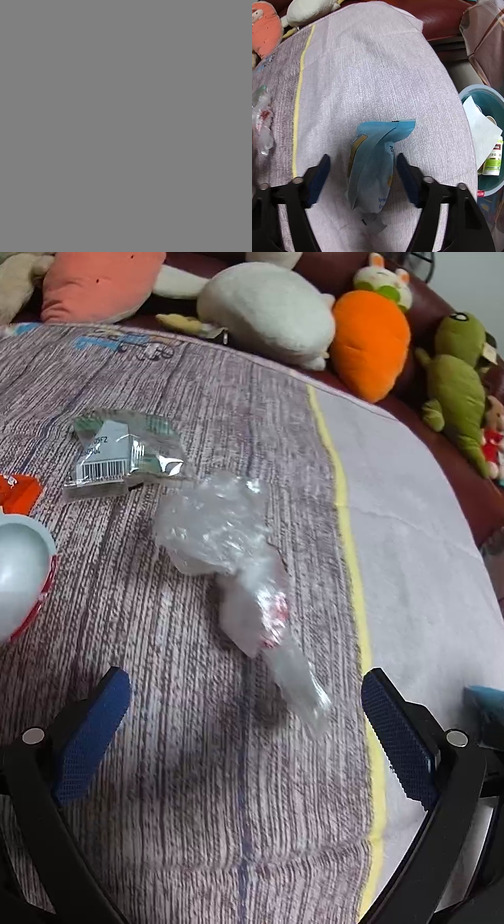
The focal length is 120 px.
<question>From this vantage point, how far off is the blue snack bag at (375, 162)? Give it in m. Tell me briefly.</question>
<answer>That's 0.107 m.</answer>
<question>Say how far the cloth-covered table at (375, 75) is from the blue snack bag at (375, 162). Give it in m. Tell me briefly.</question>
<answer>It comes to 0.122 m.</answer>
<question>How much is the distance from point (408, 99) to point (376, 130)? Give it in m. Tell me briefly.</question>
<answer>They're about 0.069 m apart.</answer>
